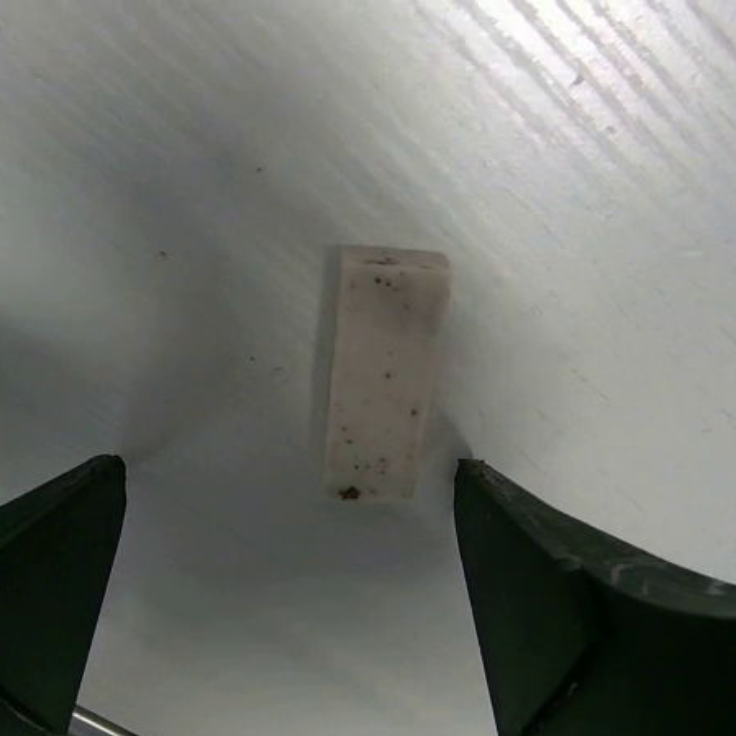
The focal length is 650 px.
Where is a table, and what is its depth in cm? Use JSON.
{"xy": [649, 246], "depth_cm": 12.2}
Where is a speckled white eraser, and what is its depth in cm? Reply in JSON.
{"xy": [386, 369], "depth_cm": 12.5}
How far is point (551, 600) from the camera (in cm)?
8.7
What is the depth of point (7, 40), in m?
0.110
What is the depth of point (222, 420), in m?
0.145
